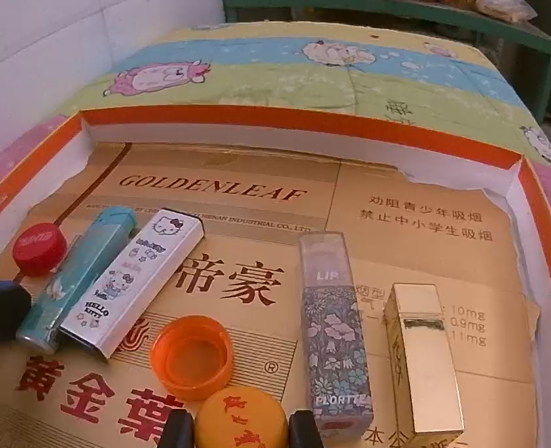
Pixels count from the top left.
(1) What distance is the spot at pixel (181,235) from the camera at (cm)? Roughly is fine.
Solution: 18
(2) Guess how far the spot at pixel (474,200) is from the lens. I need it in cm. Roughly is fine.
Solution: 22
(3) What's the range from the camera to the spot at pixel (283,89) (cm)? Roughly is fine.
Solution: 35
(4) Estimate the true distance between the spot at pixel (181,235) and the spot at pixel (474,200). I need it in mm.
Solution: 165
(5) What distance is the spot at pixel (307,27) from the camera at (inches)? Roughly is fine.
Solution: 22
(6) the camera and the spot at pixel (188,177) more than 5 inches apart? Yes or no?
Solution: Yes
